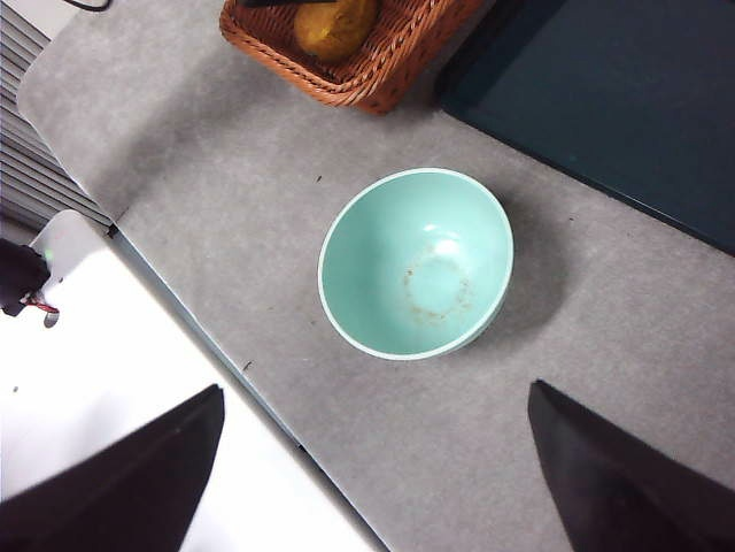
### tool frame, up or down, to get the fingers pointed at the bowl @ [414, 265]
Down

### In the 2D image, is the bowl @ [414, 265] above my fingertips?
Yes

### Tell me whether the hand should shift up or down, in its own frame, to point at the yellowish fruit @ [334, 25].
Up

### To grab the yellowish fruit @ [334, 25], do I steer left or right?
Left

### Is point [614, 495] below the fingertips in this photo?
Yes

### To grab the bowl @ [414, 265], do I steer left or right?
Right

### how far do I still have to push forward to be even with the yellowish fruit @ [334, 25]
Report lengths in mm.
354 mm

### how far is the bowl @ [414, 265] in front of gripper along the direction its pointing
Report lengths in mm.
233 mm

